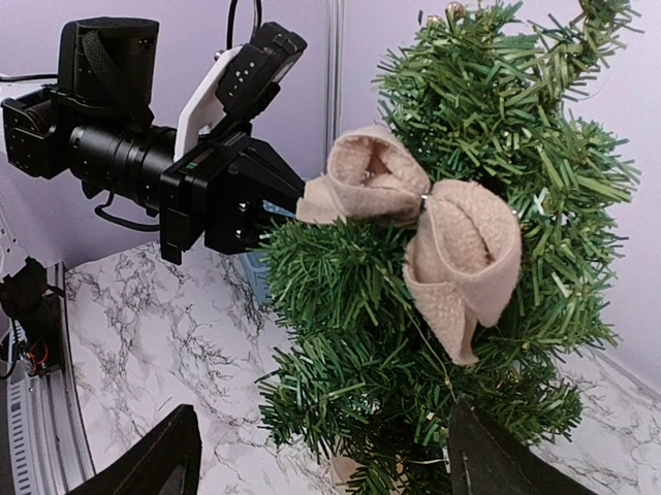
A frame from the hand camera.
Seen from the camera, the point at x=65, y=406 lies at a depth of 375 millimeters.
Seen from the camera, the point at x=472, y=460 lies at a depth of 76 millimeters.
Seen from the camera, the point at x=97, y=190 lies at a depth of 246 millimeters.
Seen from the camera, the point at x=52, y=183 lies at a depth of 572 millimeters.
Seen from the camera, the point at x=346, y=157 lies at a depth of 122 millimeters.
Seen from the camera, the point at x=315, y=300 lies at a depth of 136 millimeters.
